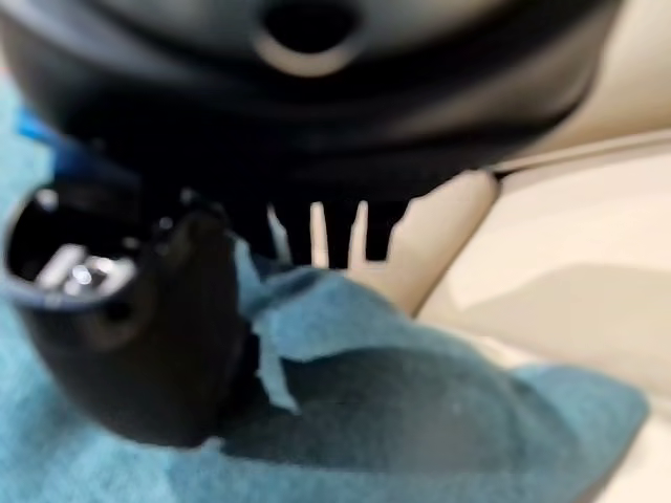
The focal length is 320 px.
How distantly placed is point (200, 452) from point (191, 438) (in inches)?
0.40

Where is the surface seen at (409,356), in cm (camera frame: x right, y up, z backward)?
(3.0, -3.8, -12.7)

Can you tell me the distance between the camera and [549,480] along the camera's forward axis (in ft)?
0.434

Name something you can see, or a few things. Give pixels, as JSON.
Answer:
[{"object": "teal cloth", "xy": [450, 419]}]

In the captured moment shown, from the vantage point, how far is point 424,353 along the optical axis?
12.9 centimetres

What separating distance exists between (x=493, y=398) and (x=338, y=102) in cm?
13.4

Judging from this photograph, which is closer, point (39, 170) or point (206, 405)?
point (206, 405)

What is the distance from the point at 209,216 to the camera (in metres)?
0.080

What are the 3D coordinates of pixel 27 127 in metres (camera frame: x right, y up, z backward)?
(-0.059, 0.026, -0.060)

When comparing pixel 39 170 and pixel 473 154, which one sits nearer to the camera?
pixel 473 154

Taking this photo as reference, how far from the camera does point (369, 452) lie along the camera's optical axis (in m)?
0.113

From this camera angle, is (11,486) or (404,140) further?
(11,486)

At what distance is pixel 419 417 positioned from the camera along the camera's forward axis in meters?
0.120

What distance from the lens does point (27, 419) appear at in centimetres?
9.9

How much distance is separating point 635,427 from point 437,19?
7.38 inches

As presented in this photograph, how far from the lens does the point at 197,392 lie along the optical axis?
0.094m

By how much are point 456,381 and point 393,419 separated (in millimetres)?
31

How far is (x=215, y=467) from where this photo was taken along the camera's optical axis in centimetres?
10.5
